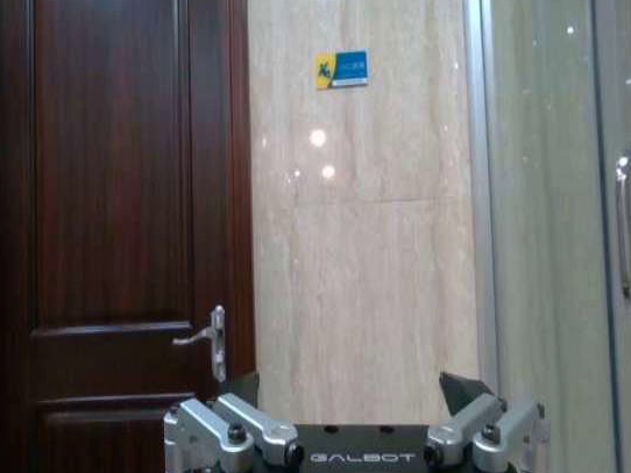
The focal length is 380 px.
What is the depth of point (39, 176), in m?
1.00
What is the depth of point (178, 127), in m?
0.99
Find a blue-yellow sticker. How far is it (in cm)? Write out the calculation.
Position in the image: (339, 69)
Opposite edges: (316, 72), (367, 68)
Size in the image = √((367 − 316)² + (72 − 68)²) = 51 px
Actual size ≈ 11.9 cm
Distance from the camera = focal length × actual size ÷ size in the image = 380 × 11.9 ÷ 51 = 88.7 cm
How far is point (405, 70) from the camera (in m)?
0.88
